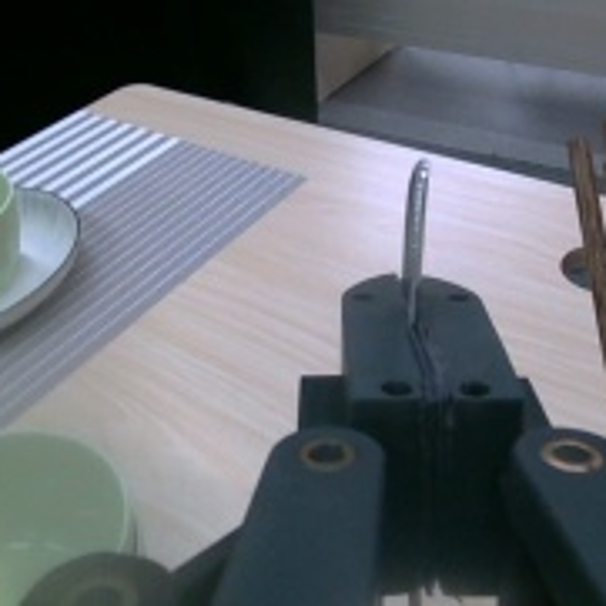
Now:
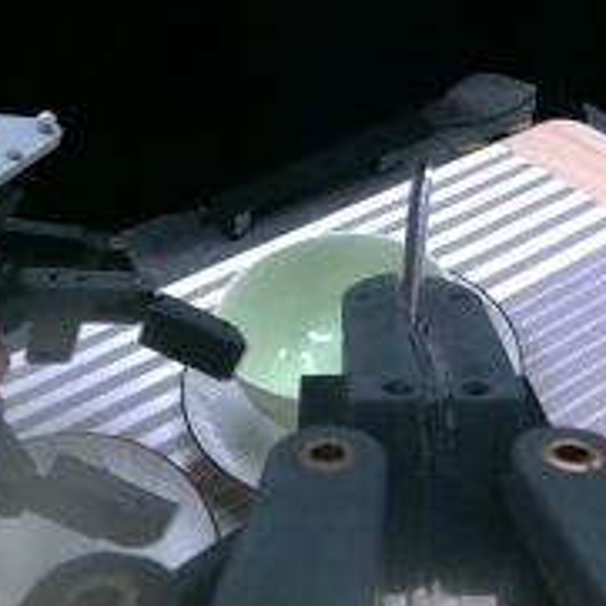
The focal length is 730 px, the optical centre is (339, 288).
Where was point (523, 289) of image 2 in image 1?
[97, 196]
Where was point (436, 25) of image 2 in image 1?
[74, 54]
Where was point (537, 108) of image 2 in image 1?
hidden
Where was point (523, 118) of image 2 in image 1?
hidden
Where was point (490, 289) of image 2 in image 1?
[74, 201]
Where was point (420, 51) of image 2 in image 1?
[65, 80]
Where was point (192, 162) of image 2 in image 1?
out of view
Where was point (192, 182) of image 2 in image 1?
out of view
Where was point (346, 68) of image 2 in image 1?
out of view
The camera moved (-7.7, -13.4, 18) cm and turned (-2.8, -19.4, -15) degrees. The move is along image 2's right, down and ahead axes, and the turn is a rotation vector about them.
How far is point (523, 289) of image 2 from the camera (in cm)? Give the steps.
Match in image 1: (97, 196)
Lens distortion: small
With the camera's turn undone = (97, 196) rotated by (2.8, 19.4, 15) degrees = (384, 139)
Disparity in y = 139 − 289 = -150 px
Pixels from centre = 139 − 288 = -149 px
Depth = (focal length × move down − pixels from centre × move ahead) / disparity = (730 × (-13.4) − (-149) × 18) / (-150) = (-9782 − (-2682)) / (-150) = -7100 / (-150) = 47.3 cm
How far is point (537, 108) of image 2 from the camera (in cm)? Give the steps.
Match in image 1: hidden, so can't triangulate
Depth ≈ 170.3 cm
